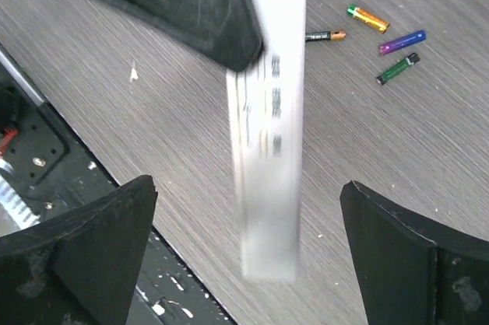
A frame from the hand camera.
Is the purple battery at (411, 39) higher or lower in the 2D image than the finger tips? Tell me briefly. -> The purple battery at (411, 39) is higher in the 2D image.
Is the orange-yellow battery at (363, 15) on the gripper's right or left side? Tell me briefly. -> Right!
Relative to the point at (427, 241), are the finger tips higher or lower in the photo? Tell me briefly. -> The finger tips are higher in the photo.
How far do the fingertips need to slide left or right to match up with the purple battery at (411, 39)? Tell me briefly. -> Estimate: 152 mm right.
